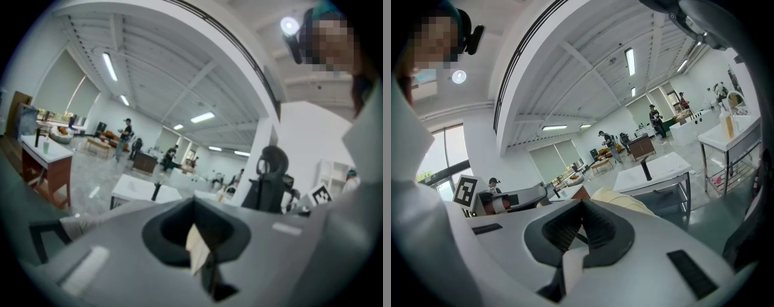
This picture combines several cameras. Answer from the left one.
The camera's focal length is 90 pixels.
1. Say the depth of pixel 212,102.
A: 1.9 ft
B: 4.8 ft
C: 3.0 ft
D: 7.6 ft
D
2. I need to know: is pixel 141,116 nearer the camera than pixel 209,123 is?
A: No
B: Yes
A
3. Depth reading at pixel 189,180?
A: 11.4 ft
B: 20.4 ft
A
4. Checking: how far is pixel 189,70 from my camera right now?
A: 1.1 ft
B: 4.9 ft
C: 2.4 ft
B
5. How much distance separates the camera from pixel 116,163?
A: 4.1 ft
B: 1.9 ft
C: 8.6 ft
D: 18.2 ft
C
6. In the actual world, pixel 141,116 is how far from pixel 116,163?
A: 9.4 ft
B: 1.4 ft
C: 5.0 ft
D: 2.7 ft
A
7. Work out how far pixel 250,173 is from the camera's viewpoint.
A: 4.8 ft
B: 9.8 ft
A
8. Measure the straight-line distance from pixel 209,123 to pixel 212,102.
A: 4.7 ft
B: 40.7 ft
C: 9.7 ft
D: 19.8 ft
A
